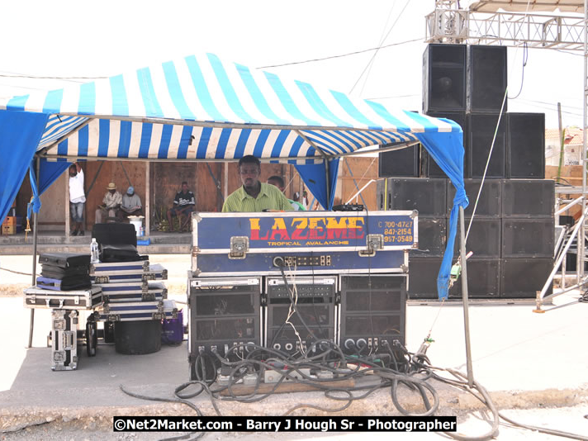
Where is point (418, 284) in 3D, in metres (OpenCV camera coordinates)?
(2.04, 1.05, 9.01)

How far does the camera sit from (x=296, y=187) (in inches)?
749

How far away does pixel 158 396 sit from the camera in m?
4.49

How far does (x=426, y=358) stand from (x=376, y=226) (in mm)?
1422

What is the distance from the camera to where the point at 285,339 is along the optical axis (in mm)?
5003

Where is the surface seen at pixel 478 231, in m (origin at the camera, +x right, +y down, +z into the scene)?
(3.09, 0.19, 9.18)

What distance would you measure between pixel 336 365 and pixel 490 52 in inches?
269

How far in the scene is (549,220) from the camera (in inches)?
368

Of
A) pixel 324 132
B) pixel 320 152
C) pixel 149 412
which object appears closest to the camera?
pixel 149 412

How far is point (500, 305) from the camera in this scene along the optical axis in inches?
359

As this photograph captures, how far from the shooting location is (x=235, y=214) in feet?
16.1

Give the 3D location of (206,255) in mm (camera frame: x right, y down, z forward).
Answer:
(-787, 314, 4888)

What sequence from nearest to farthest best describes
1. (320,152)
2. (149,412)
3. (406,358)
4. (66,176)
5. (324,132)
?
(149,412), (406,358), (324,132), (320,152), (66,176)

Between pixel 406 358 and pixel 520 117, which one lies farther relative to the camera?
pixel 520 117

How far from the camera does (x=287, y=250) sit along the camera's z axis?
495 centimetres

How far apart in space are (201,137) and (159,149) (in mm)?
667

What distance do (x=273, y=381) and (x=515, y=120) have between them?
6.93 metres

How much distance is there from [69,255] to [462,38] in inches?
541

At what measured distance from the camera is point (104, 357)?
229 inches

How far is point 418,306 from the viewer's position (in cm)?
889

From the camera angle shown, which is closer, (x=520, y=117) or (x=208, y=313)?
(x=208, y=313)

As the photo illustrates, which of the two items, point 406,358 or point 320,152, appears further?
point 320,152

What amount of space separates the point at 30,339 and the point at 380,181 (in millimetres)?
6034
